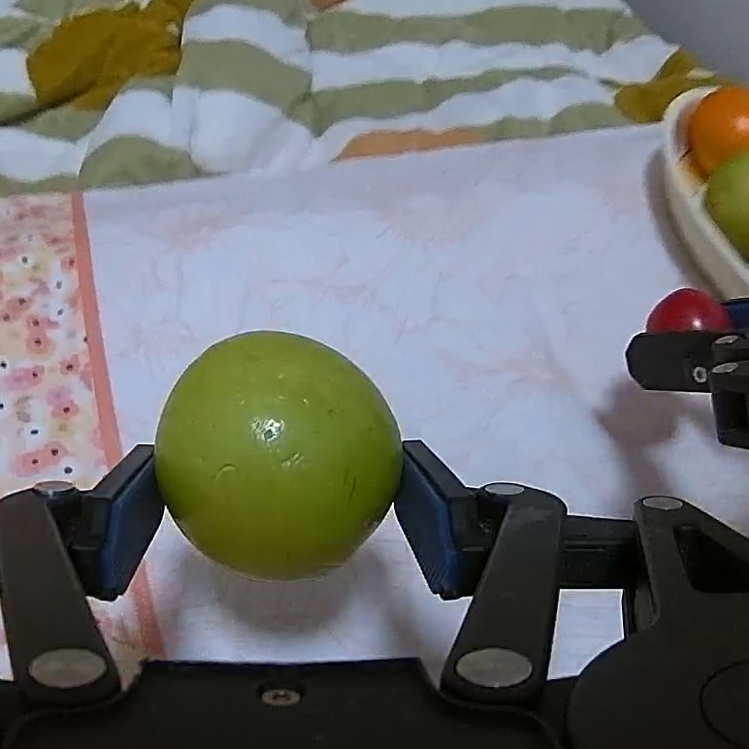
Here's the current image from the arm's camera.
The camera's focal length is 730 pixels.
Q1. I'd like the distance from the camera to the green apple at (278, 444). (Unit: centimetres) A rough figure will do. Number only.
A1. 13

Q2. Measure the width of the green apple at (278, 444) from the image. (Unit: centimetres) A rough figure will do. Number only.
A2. 5

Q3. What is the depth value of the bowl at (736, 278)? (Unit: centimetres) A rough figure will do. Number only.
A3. 27

